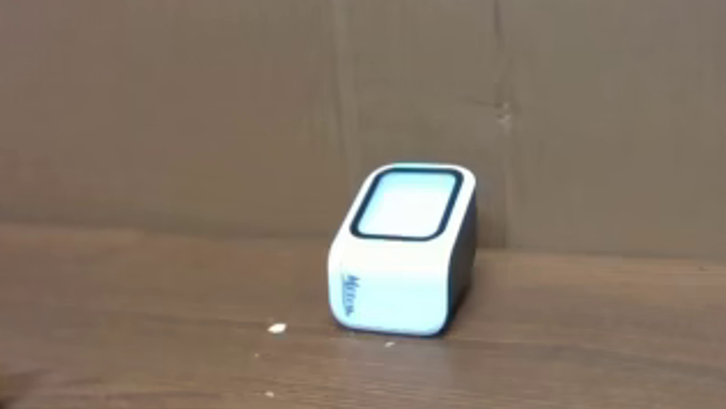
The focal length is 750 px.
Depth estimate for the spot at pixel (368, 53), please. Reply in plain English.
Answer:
I'd estimate 66.0 centimeters.
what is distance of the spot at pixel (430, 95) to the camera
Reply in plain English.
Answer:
That's 64.9 centimeters.
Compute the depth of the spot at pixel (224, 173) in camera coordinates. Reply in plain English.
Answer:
76.1 centimeters.
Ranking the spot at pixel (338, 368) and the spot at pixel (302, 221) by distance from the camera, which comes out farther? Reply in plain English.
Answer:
The spot at pixel (302, 221), by depth.
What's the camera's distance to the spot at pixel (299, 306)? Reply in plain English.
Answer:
59.5 centimeters.
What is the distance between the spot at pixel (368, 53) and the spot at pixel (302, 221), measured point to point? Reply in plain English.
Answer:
Roughly 18.0 centimeters in a straight line.
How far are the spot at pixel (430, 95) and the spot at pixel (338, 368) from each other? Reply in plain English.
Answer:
About 26.4 centimeters, straight-line.
